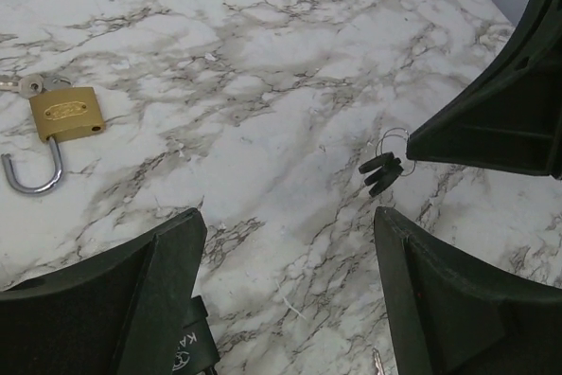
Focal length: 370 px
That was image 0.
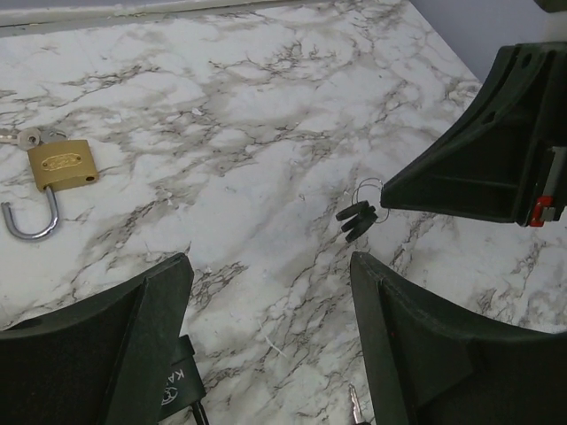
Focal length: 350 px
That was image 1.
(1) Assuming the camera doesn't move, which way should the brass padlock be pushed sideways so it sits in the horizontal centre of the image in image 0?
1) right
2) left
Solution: 1
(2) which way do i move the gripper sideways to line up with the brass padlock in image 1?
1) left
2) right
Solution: 1
